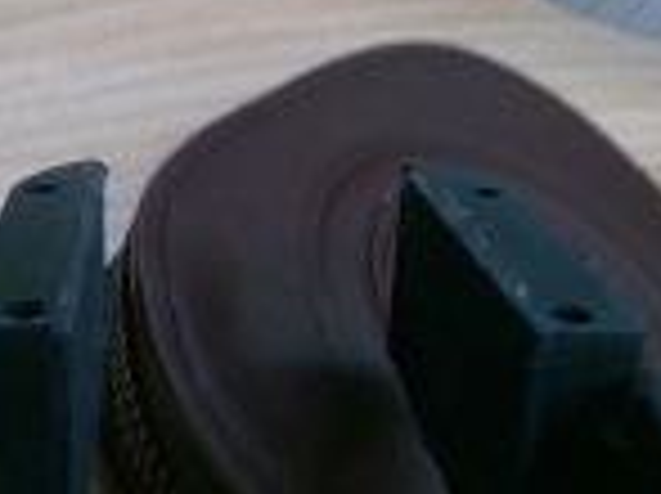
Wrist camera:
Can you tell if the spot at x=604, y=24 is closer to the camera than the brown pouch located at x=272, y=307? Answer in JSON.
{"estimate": false}
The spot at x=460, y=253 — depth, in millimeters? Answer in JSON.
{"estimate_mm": 88}
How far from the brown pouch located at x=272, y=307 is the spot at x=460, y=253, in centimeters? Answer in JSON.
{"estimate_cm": 3.4}
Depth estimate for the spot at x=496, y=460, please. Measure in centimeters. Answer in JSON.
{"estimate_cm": 8.2}
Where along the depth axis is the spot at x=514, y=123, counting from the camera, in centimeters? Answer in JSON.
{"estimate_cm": 16.2}
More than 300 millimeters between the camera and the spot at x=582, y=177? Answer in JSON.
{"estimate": false}
